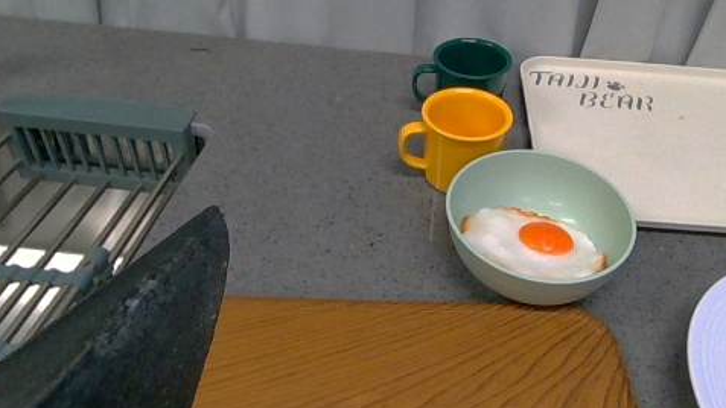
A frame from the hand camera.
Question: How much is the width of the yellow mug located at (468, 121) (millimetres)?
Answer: 89 mm

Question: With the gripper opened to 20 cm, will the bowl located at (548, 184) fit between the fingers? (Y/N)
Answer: Y

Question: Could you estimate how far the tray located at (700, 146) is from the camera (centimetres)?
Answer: 59.9 cm

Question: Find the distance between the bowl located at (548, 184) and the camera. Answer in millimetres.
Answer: 480 mm

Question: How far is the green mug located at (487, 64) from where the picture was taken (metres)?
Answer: 0.606 m

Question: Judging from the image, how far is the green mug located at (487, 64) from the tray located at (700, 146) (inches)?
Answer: 8.9 in

